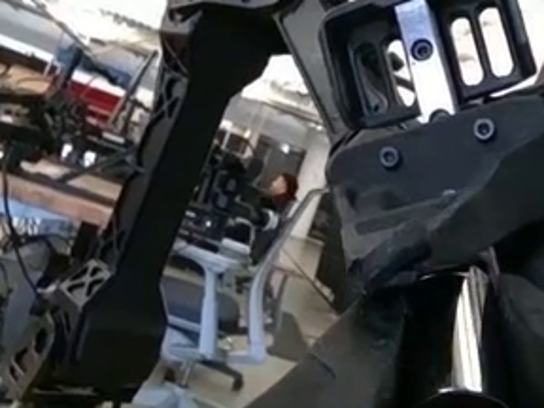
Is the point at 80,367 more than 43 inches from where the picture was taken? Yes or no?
no

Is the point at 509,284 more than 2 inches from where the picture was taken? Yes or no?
yes

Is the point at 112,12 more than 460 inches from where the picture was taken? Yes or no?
no

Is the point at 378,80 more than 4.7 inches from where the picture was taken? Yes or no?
yes

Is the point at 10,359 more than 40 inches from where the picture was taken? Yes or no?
no

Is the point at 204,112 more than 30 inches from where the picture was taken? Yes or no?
no

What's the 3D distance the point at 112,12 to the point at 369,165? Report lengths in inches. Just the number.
220.5

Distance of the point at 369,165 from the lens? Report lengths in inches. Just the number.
5.9

